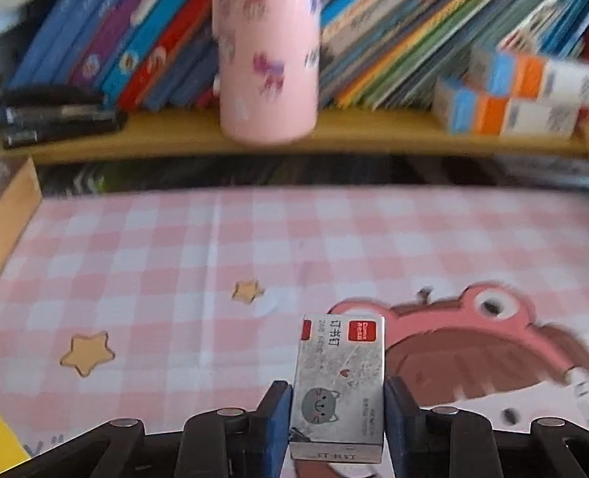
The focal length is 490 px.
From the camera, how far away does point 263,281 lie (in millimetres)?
320

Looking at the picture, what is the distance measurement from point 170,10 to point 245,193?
189 millimetres

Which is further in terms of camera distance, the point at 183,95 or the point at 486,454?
the point at 183,95

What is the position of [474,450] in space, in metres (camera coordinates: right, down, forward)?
(0.032, 0.038, 0.077)

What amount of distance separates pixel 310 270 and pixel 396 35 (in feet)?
0.837

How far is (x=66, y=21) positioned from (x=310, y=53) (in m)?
0.247

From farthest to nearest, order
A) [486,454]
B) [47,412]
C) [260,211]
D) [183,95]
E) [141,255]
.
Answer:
1. [183,95]
2. [260,211]
3. [141,255]
4. [47,412]
5. [486,454]

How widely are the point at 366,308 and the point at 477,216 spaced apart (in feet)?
0.505

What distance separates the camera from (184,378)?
9.99 inches

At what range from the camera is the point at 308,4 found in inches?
13.61

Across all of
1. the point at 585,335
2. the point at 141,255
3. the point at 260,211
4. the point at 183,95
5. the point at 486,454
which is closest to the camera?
the point at 486,454

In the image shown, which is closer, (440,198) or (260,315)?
(260,315)

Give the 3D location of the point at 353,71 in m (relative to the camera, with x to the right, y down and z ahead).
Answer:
(0.054, -0.163, 0.452)

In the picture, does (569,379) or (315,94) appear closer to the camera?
(569,379)

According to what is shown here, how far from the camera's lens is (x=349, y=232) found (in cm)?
36.4

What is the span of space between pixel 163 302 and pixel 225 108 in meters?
0.179

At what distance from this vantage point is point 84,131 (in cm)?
42.3

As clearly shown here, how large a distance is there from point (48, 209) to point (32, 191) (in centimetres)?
2.3

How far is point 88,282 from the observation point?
318 millimetres

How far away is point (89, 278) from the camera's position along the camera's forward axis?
12.67 inches

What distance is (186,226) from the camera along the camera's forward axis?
37.1cm

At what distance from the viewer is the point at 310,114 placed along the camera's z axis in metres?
0.405

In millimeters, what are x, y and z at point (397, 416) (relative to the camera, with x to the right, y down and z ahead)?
(23, 41, 106)
